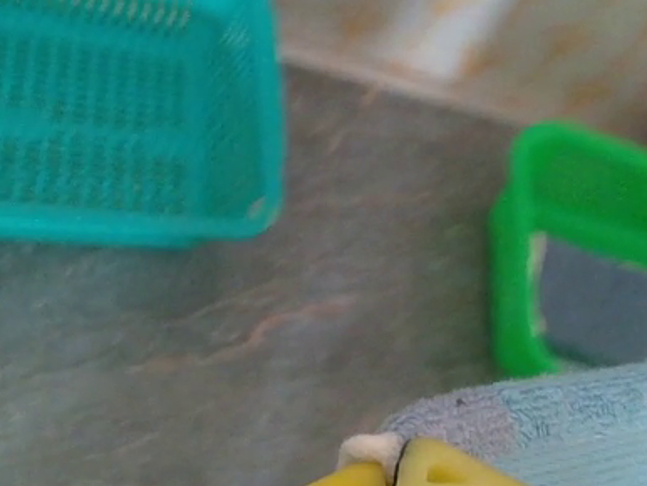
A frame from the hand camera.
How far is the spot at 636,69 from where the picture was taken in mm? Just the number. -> 697
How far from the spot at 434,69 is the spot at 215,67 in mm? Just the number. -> 258
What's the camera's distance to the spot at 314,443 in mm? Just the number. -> 501
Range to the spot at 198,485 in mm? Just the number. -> 463
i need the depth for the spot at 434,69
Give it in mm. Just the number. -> 709
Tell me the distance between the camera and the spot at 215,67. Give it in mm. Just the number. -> 568
